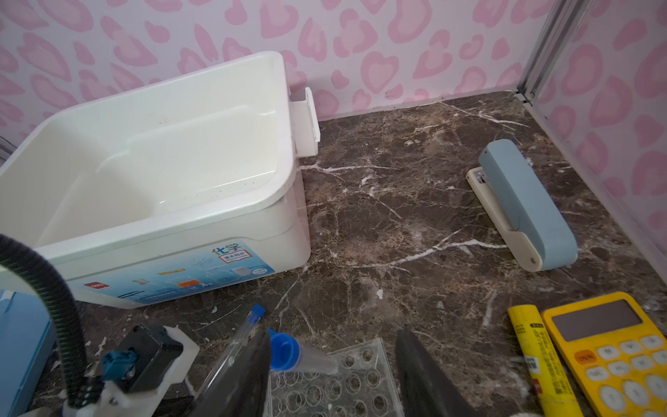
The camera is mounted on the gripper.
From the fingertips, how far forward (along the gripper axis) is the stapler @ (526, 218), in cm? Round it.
16 centimeters
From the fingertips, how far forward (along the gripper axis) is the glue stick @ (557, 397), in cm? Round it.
4 centimeters
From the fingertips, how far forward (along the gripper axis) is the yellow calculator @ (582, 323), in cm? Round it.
9 centimeters
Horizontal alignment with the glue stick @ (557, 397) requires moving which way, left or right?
right
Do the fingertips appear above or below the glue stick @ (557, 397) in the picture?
above
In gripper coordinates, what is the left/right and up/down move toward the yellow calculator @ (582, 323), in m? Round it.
right by 0.24 meters / down by 0.10 meters
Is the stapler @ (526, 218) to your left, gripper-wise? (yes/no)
no
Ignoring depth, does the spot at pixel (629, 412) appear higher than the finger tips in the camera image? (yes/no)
no
